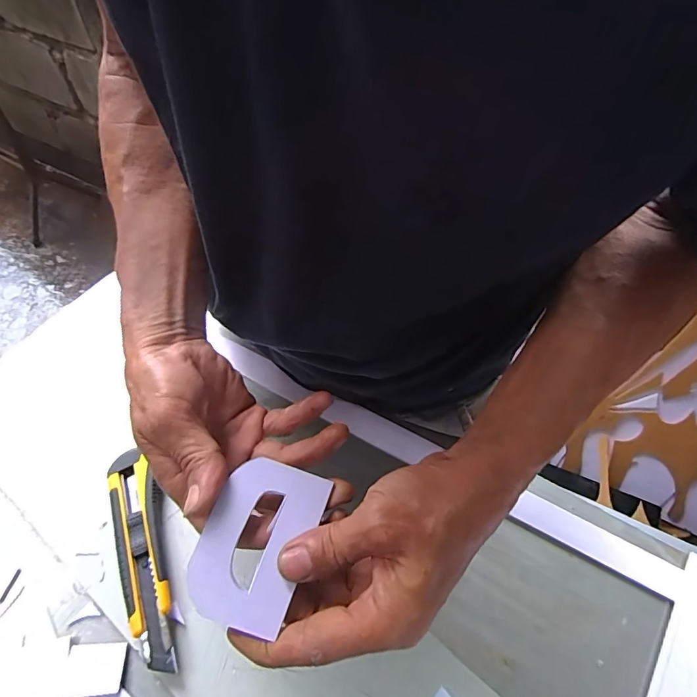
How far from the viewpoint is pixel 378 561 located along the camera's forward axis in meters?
0.219

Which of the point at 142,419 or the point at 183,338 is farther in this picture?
the point at 183,338

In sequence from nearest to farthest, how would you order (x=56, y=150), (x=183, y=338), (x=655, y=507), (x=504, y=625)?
(x=183, y=338)
(x=504, y=625)
(x=655, y=507)
(x=56, y=150)

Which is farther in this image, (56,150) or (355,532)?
(56,150)

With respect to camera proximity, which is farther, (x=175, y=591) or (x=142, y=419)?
(x=175, y=591)

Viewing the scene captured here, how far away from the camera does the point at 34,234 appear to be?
5.123 feet

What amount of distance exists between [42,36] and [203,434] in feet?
5.432

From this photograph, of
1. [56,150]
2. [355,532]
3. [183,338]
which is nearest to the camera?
[355,532]

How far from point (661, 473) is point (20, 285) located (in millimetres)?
1949

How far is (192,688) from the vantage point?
300 mm

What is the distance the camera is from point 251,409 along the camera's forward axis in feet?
0.995

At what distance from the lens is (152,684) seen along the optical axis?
0.300m

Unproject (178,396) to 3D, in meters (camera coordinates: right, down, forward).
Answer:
(-0.098, 0.028, 0.253)

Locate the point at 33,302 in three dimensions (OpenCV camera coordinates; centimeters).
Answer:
(-101.2, -14.7, 141.2)

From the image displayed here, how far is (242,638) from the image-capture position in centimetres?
21.7

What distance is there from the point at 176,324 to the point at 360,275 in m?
0.132

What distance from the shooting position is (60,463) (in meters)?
0.387

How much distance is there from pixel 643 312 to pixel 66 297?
1633 mm

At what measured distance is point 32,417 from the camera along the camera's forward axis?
1.350ft

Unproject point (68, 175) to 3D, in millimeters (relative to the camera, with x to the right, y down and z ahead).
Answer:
(-1091, -676, 1715)

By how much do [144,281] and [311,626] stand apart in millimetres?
236

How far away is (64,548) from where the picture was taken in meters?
0.344

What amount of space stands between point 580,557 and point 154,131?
18.38 inches
